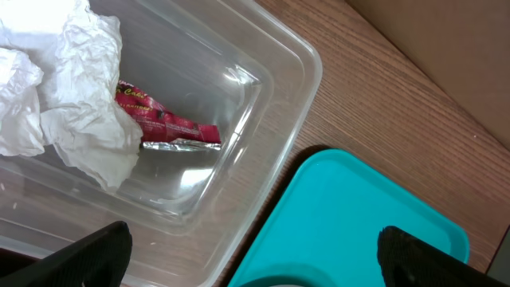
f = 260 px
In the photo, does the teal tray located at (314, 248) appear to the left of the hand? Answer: no
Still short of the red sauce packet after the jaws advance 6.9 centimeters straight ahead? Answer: yes
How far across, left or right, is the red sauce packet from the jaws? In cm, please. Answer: left 7.0 centimeters
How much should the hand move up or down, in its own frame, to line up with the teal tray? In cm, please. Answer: down 17.9 centimeters
